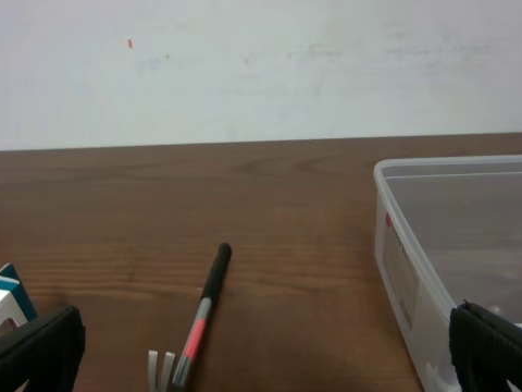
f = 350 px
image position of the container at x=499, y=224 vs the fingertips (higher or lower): higher
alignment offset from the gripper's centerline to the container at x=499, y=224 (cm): 22.6 right / 10.9 down
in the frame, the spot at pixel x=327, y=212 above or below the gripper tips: above
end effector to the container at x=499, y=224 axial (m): 0.235
